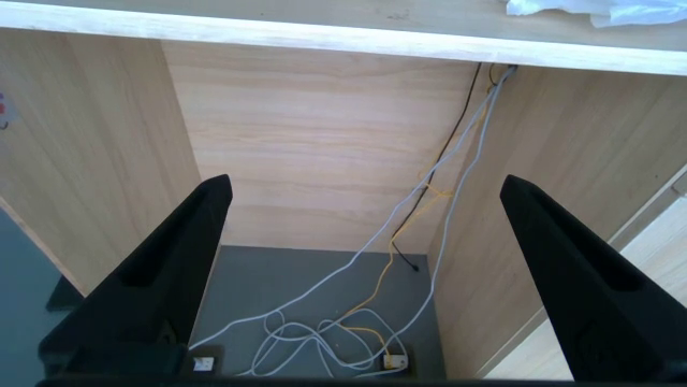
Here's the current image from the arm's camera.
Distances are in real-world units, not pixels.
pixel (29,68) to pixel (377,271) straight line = 1059 millimetres
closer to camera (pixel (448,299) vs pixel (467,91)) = pixel (467,91)
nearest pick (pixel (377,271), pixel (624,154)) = pixel (624,154)
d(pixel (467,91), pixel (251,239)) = 861 millimetres
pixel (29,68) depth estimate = 469 millimetres
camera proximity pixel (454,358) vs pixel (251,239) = pixel (454,358)
